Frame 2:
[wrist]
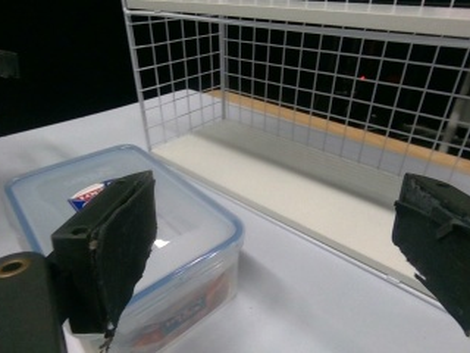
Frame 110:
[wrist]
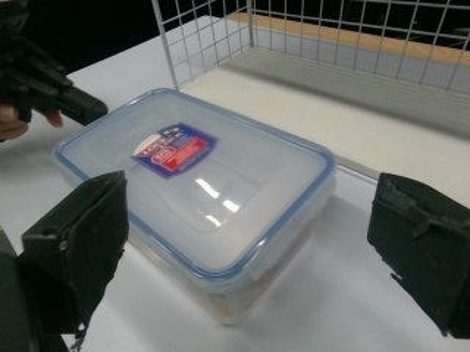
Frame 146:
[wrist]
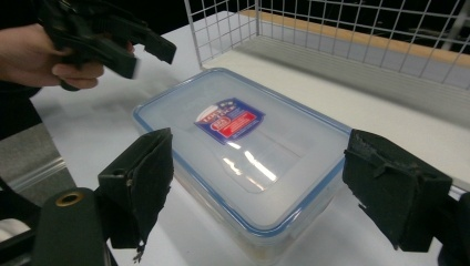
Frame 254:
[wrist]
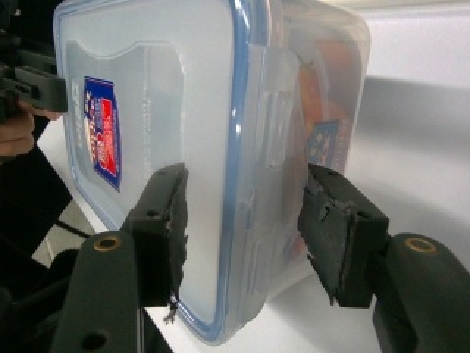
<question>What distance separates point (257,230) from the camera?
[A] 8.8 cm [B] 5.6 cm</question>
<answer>A</answer>
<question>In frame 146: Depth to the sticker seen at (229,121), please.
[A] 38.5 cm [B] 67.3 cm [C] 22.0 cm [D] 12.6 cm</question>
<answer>C</answer>
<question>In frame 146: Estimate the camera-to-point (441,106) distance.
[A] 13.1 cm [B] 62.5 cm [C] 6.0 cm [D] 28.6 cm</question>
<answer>D</answer>
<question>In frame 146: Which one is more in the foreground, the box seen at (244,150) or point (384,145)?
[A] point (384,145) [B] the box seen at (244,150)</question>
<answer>A</answer>
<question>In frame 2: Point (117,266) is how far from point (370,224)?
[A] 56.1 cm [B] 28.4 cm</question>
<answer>B</answer>
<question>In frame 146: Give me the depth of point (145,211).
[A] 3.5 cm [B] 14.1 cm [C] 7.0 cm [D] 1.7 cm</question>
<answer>C</answer>
